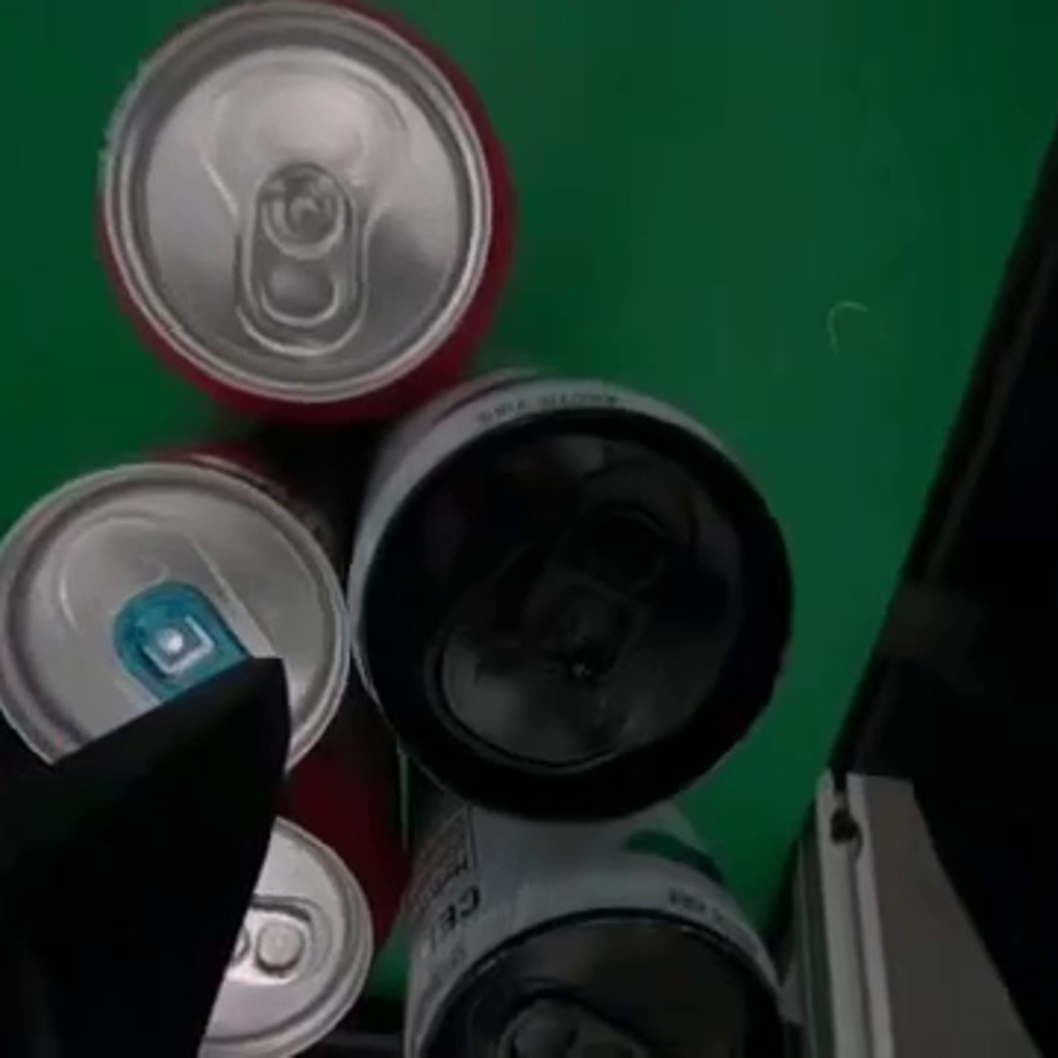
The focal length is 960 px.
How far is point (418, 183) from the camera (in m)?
0.134
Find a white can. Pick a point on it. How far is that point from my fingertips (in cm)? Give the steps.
Where the fingertips would meet: pixel (585, 704), depth ≈ 11.0 cm
White can: pixel (586, 938), depth ≈ 12.9 cm
Ahead = object depth − fingertip depth = 12.9 − 11.0 = 1.9 cm
Right of the fingertips ≈ 0.2 cm
Down from the fingertips ≈ 3.5 cm
Straight-line distance = √(ahead² + right² + down²) = √(1.9² + 0.2² + 3.5²) = 4.0 cm
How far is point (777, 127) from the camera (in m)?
0.255
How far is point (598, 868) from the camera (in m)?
0.140
